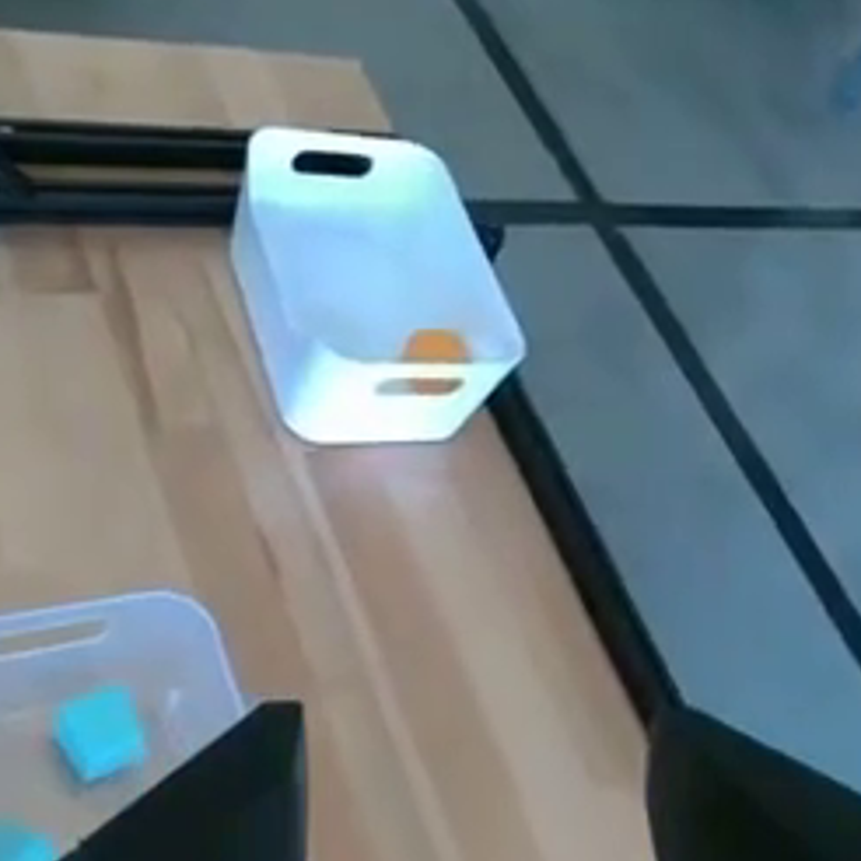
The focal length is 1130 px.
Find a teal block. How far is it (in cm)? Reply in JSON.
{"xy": [99, 722], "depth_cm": 52.2}
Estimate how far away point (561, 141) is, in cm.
260.9
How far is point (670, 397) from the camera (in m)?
2.244
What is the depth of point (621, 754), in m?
0.654
